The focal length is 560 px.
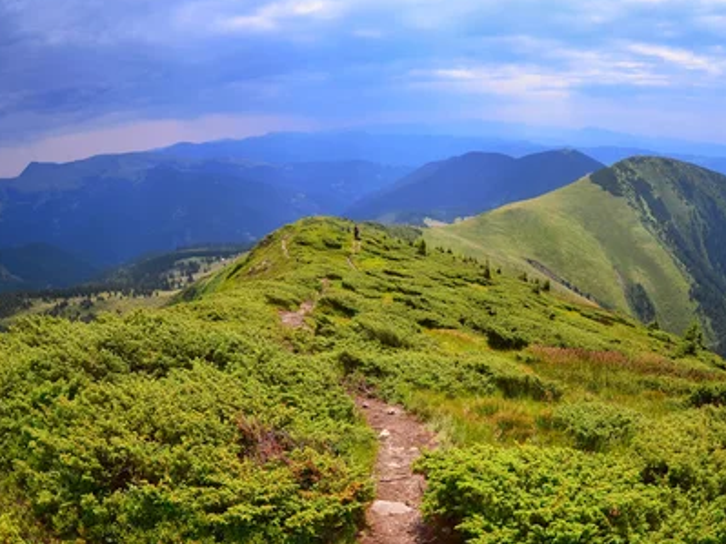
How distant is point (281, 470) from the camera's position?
1093 centimetres

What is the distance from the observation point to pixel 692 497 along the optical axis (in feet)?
32.4

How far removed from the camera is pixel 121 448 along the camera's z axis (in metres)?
11.0

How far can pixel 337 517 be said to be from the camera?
1044 centimetres

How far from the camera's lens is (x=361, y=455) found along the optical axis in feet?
44.9

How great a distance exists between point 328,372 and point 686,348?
2797 inches

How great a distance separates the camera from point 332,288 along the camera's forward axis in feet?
161

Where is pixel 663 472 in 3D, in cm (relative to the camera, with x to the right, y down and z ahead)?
(588, 394, 1093)

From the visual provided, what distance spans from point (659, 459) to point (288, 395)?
888cm

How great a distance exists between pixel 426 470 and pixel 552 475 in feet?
10.0

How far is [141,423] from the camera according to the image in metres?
12.1

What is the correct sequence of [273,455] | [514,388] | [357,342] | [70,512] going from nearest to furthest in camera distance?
[70,512]
[273,455]
[514,388]
[357,342]

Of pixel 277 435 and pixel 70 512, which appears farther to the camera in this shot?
pixel 277 435

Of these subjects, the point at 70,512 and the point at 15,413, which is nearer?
the point at 70,512

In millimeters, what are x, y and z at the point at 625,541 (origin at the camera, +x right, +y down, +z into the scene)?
(3957, 4072, 8475)

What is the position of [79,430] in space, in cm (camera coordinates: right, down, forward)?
(-551, 310, 1136)

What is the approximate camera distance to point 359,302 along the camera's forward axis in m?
41.3

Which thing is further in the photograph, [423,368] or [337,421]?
[423,368]

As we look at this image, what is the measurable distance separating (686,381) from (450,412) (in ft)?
46.2

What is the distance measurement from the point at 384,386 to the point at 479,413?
431 cm

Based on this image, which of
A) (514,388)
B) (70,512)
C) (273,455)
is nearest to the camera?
(70,512)

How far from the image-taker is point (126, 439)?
11.1 meters

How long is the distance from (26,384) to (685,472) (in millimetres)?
14328
